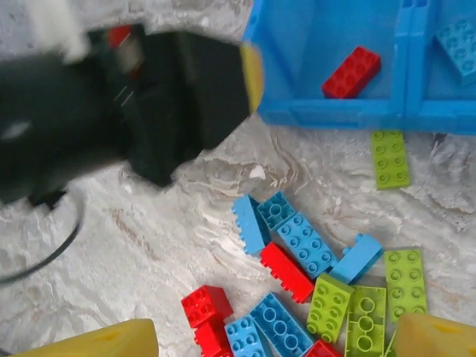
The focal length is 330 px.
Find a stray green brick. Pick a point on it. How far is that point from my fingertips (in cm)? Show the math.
Where the fingertips would meet: at (275, 331), depth ~ 9.3 cm
Stray green brick: at (390, 157), depth ~ 33.6 cm
Forward = object depth - fingertip depth = 33.6 - 9.3 = 24.3 cm
Right of the fingertips ~ 11.8 cm
Down from the fingertips ~ -8.4 cm
Total distance = sqrt(forward**2 + right**2 + down**2) = sqrt(24.3**2 + 11.8**2 + (-8.4)**2) = 28.3 cm
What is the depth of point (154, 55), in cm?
13.5
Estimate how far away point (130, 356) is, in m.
0.079
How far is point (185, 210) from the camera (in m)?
0.422
